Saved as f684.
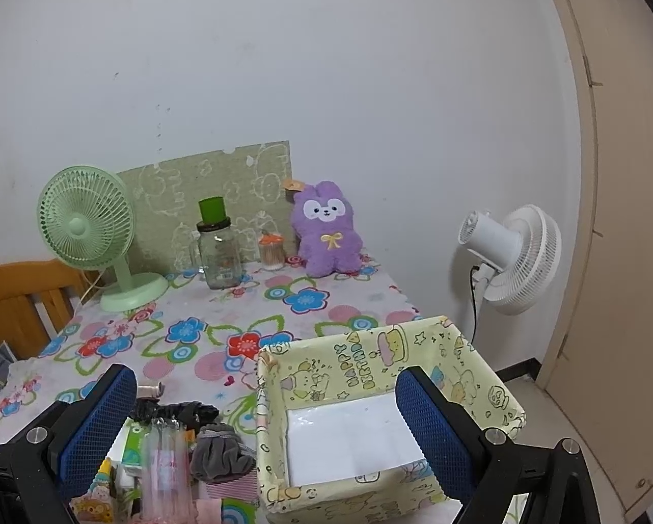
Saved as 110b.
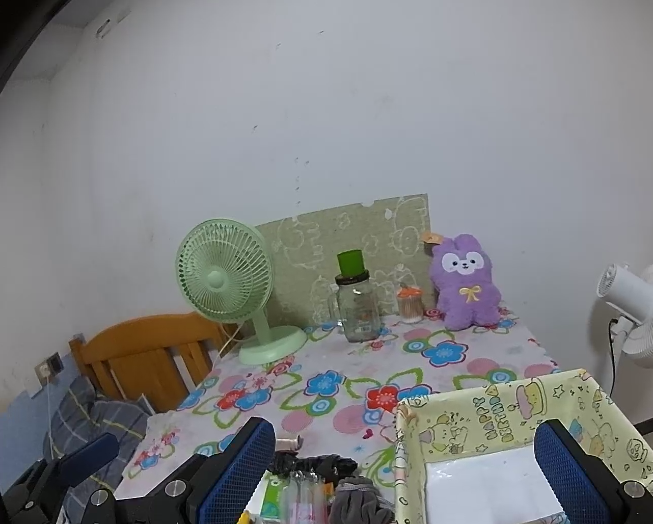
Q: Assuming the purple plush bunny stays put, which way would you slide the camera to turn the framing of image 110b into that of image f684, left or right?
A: right
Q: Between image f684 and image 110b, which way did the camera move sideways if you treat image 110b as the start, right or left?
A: right
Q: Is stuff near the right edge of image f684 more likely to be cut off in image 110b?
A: yes
